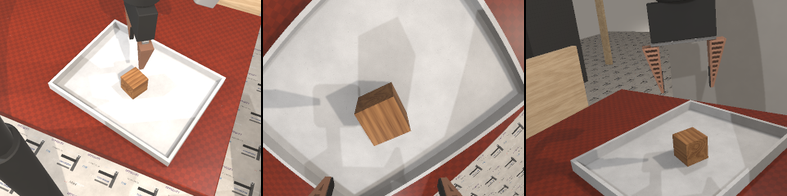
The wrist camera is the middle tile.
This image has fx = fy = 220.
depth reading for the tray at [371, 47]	22.1 cm
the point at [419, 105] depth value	25.0 cm
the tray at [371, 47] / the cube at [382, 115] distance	7.1 cm
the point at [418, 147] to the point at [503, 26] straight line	18.3 cm
